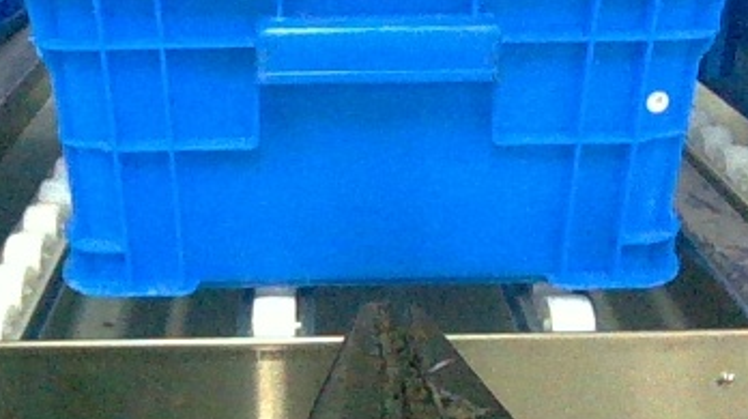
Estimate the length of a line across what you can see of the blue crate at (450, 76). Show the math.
Actual size ≈ 29.0 cm
Edges: (54, 84), (694, 72)
Size in pixels = √((694 - 54)² + (84 - 72)²) = 640 px
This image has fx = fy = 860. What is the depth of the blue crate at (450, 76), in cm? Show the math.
Depth = focal length × actual size / size in pixels = 860 × 29.0 / 640 = 39.0 cm
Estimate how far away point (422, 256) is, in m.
0.42
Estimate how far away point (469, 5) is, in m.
0.37
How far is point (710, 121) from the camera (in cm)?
66.7
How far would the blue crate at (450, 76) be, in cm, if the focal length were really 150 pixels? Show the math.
Depth = focal length × actual size / size in pixels = 150 × 29.0 / 640 = 6.8 cm
